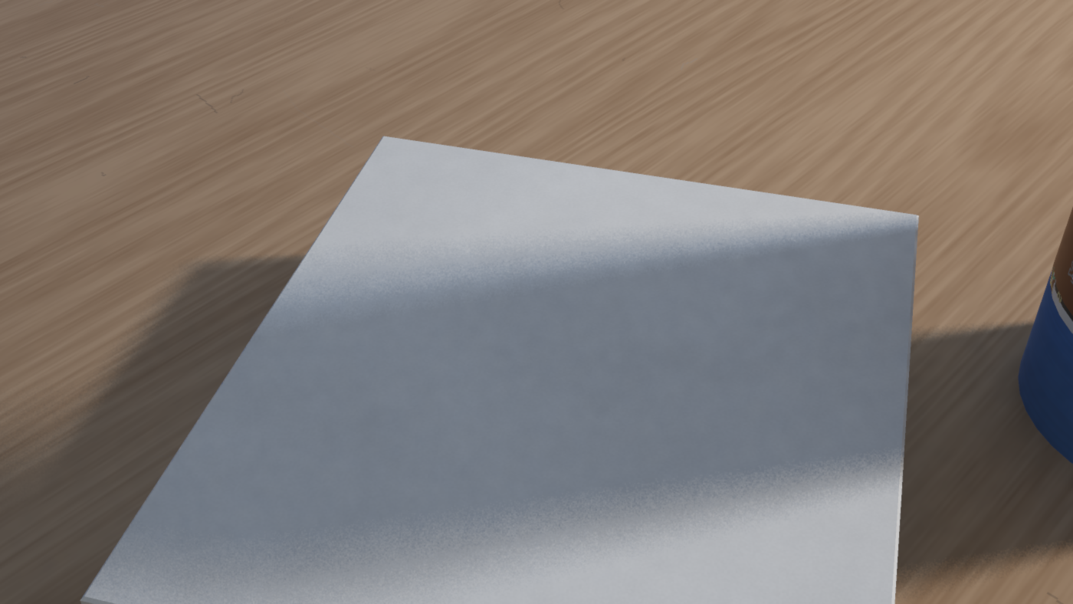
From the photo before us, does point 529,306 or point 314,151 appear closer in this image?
point 529,306

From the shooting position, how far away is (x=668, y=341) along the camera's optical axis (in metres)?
0.348

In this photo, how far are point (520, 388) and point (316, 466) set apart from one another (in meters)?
0.057

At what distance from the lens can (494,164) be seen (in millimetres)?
414

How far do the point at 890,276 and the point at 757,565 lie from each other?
11.7 centimetres

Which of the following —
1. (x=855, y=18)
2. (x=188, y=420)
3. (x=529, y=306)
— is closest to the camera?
(x=529, y=306)

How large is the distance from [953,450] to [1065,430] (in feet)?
0.108

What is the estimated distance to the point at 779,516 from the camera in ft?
0.987

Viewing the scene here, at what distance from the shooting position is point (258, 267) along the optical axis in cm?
45.2

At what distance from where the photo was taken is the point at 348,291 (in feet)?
1.196

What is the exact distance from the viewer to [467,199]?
39.9 cm

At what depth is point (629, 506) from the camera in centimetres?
30.3

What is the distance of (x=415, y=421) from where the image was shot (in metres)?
0.325

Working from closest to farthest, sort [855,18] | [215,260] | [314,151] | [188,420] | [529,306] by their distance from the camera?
[529,306] < [188,420] < [215,260] < [314,151] < [855,18]

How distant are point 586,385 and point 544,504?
4.2cm

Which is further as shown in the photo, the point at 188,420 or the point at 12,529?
the point at 188,420

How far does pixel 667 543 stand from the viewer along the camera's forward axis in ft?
0.967

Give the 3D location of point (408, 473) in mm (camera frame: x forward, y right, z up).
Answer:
(312, -32, -42)

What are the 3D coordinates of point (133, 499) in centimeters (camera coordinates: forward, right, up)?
(37.0, -11.8, -5.8)

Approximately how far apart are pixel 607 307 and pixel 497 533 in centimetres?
8.7

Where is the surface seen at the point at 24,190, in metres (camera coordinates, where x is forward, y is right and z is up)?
(0.489, -0.199, 0.043)

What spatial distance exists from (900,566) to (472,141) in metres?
0.250

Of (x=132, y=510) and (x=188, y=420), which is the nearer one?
(x=132, y=510)
